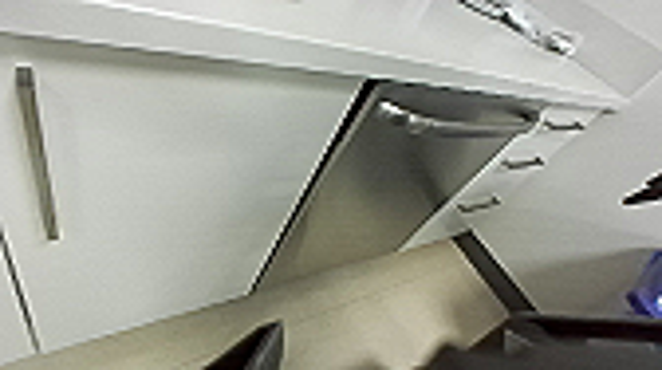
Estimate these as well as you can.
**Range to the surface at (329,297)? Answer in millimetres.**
1244 mm

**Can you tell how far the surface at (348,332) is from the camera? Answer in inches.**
46.6 in

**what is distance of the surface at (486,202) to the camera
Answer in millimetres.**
1386 mm

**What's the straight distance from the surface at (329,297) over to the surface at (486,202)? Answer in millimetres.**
705 mm

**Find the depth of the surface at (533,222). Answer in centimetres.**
141.1 cm

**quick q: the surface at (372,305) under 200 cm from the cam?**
yes

